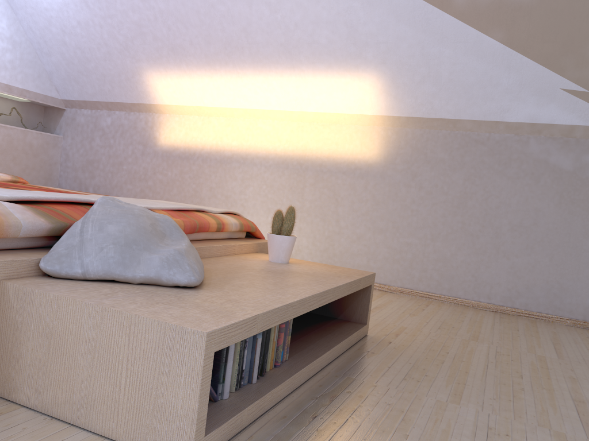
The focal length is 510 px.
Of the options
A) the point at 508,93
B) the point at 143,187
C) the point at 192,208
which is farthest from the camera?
the point at 143,187

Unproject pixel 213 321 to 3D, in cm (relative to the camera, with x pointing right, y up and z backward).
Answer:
(-19, -24, -119)

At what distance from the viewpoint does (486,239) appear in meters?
3.58

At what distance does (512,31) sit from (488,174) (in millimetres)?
966

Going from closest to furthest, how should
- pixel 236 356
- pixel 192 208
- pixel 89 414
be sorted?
pixel 89 414 < pixel 236 356 < pixel 192 208

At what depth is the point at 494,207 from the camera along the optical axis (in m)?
3.56

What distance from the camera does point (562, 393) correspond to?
6.38 ft

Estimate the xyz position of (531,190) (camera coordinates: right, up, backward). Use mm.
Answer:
(1612, 206, -3475)

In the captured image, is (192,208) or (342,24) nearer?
(192,208)

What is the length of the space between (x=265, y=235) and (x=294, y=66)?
1.37 m

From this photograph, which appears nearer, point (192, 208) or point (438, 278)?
point (192, 208)

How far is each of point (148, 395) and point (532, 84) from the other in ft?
10.0

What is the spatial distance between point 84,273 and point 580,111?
312cm

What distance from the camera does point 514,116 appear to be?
135 inches

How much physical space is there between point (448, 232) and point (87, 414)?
296 cm

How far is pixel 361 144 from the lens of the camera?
394 cm

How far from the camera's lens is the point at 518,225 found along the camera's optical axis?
350 centimetres

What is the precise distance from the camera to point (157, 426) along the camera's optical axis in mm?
1143

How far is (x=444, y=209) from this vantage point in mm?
3697

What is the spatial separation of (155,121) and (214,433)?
3.95 m

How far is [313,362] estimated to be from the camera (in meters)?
1.78

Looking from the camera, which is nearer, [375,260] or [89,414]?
[89,414]

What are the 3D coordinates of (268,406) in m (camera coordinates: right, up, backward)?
(-0.07, -0.53, -1.46)
